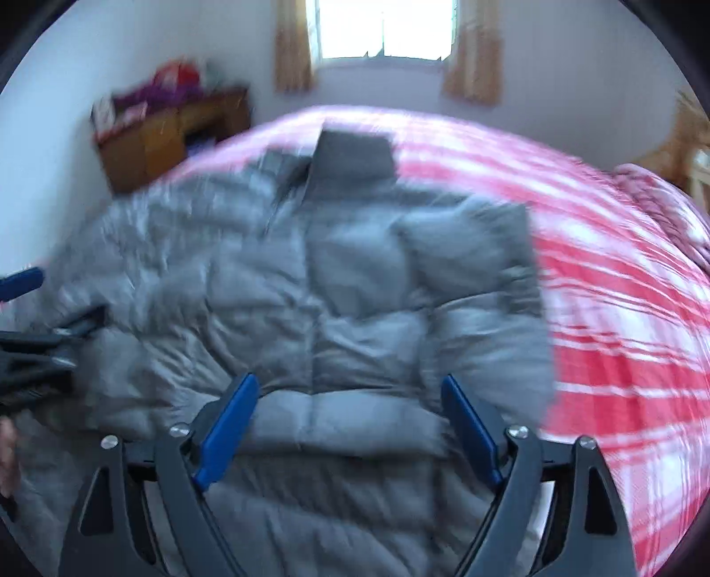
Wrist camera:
### Any jacket in view?
Yes

### Give me the range from the camera to the spot at pixel <319, 300>. I need it in centimetres. Just the number.
16.9

